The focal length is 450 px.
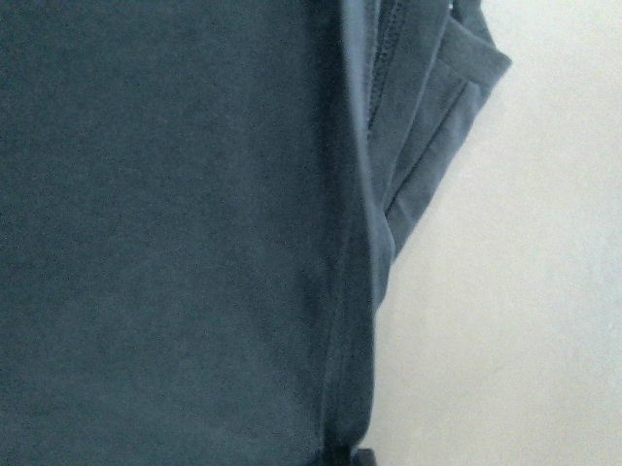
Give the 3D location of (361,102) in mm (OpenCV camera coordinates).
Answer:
(18, -47, 164)

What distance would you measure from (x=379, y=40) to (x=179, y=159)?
0.09m

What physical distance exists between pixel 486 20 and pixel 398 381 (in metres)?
0.16

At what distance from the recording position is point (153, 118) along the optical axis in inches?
6.01

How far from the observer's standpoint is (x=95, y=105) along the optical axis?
149mm

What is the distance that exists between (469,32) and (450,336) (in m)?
0.12

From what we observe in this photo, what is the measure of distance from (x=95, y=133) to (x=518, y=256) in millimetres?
183

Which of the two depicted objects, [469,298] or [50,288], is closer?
[50,288]

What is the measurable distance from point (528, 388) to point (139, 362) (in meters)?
0.17

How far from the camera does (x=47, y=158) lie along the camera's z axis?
0.15 m

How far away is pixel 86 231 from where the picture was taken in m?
0.15

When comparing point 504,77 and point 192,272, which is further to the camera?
point 504,77

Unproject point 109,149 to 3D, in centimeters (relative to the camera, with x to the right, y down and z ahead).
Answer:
(-6.8, -2.8, 15.0)

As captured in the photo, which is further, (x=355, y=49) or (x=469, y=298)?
(x=469, y=298)

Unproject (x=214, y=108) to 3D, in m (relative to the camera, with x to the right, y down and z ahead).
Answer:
(-0.034, -0.043, 0.156)

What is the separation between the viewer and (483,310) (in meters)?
0.20

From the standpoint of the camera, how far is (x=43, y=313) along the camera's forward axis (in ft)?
0.48

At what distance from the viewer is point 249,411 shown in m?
0.16

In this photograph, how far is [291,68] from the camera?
0.533 ft

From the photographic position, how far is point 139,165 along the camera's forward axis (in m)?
0.15

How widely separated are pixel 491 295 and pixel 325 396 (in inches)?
3.64
